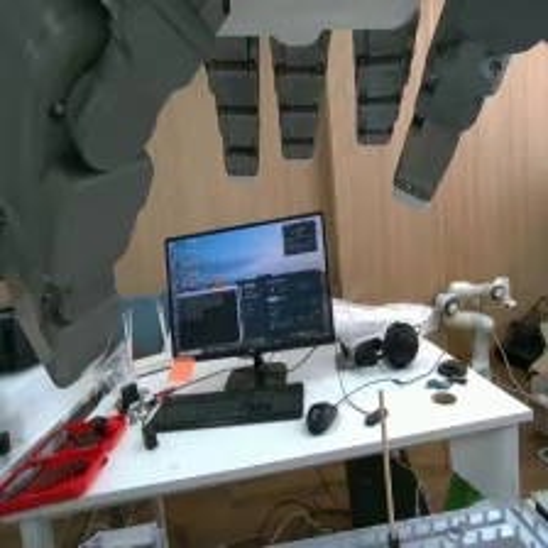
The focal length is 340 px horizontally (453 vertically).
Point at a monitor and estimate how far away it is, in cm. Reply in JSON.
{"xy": [258, 289], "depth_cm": 110.6}
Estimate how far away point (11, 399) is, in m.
0.95
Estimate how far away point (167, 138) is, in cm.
274.1
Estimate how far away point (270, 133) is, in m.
2.79
